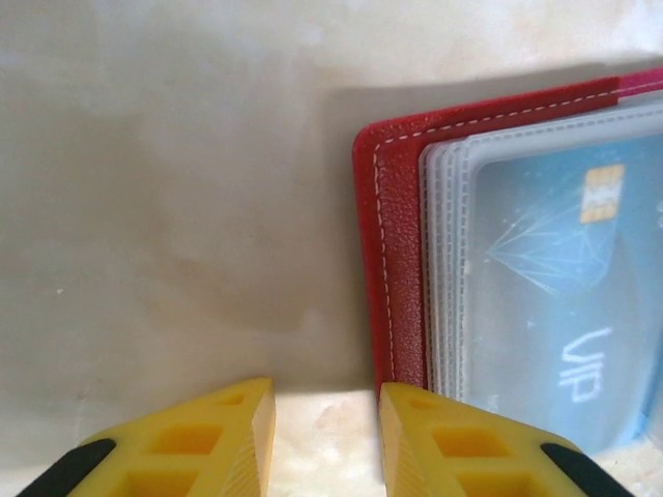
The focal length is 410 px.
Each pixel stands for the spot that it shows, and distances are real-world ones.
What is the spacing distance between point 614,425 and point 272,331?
9.6 centimetres

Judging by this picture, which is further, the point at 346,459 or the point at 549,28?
the point at 346,459

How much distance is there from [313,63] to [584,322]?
0.08 metres

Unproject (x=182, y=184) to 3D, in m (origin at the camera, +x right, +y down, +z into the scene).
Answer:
(-0.025, -0.012, 0.072)

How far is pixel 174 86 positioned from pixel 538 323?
0.09 meters

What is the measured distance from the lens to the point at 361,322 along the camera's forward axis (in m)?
0.09

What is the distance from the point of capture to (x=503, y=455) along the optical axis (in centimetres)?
6.3

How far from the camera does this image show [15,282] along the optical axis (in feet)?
0.23

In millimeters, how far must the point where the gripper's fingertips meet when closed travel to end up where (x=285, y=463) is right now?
24

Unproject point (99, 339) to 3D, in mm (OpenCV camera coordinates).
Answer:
(-44, 17, 78)

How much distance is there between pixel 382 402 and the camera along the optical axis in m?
0.09

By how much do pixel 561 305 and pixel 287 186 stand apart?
6.5 centimetres

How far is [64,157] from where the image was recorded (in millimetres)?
66

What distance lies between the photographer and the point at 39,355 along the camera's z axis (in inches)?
3.01

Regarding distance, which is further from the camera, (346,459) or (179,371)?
(346,459)

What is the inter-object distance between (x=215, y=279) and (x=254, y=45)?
0.140ft

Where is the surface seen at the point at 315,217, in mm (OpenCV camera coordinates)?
(-2, -7, 81)

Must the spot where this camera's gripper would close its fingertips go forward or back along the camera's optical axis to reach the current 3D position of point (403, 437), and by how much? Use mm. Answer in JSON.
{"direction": "back", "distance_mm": 24}

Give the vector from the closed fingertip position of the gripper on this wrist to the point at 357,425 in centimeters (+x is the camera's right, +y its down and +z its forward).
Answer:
(0.8, 1.0, 1.1)

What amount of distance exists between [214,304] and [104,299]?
2.0 centimetres

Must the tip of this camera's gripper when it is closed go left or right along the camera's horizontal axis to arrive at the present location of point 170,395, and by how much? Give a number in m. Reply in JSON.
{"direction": "left", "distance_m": 0.034}

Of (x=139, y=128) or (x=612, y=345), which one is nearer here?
(x=139, y=128)

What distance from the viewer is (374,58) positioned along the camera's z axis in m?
0.07

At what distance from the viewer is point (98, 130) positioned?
0.07 m

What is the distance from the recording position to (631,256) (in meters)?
0.09
